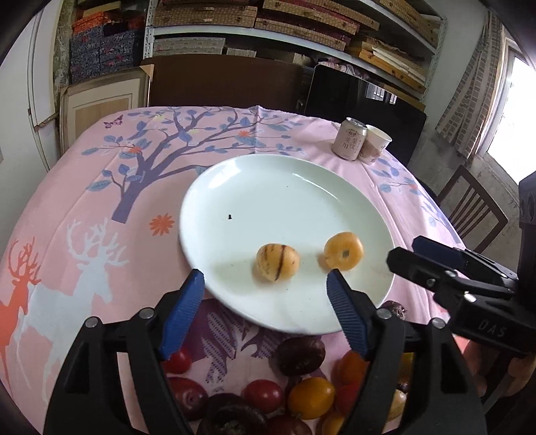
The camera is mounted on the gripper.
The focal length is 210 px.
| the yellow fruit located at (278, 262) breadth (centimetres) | 4.0 |
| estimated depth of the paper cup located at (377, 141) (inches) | 15.8 |
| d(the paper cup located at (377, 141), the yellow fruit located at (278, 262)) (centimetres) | 40.0 |
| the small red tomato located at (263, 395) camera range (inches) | 4.3 |
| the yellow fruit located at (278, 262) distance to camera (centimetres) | 17.7 |
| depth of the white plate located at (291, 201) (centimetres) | 28.5 |
